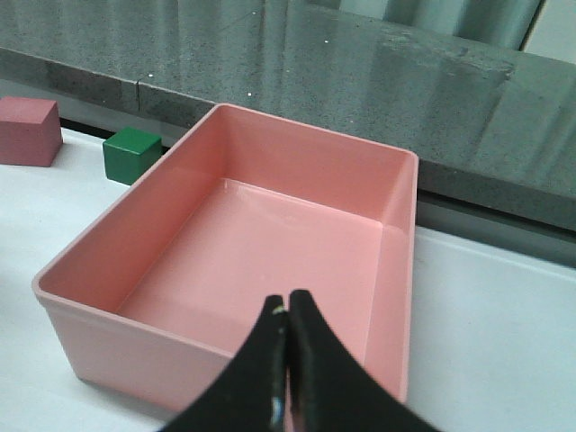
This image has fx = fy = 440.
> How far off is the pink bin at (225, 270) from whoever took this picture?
about 439 millimetres
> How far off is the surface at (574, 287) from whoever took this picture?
about 512 millimetres
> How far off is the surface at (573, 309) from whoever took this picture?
about 483 millimetres
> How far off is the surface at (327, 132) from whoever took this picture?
about 499 millimetres
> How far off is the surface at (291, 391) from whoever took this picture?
about 99 millimetres
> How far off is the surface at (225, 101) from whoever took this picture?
about 545 millimetres
